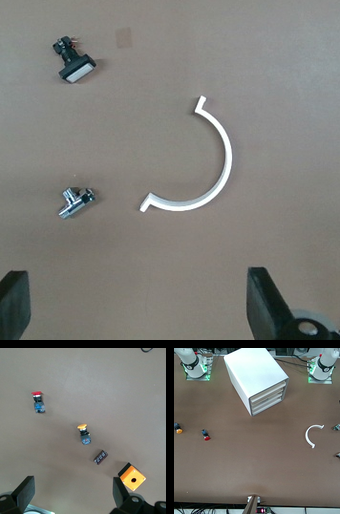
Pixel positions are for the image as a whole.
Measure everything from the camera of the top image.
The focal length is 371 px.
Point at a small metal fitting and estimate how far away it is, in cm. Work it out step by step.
Location: (76, 201)
Edge pixels: (66, 188), (79, 208)
Apparent size = √((79 − 66)² + (208 − 188)²) = 24 px
Physical size ≈ 3.6 cm
Depth = focal length × physical size / apparent size = 371 × 3.6 / 24 = 55.7 cm
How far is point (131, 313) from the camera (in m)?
0.58
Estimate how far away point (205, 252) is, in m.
0.57
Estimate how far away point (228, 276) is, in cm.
57.2
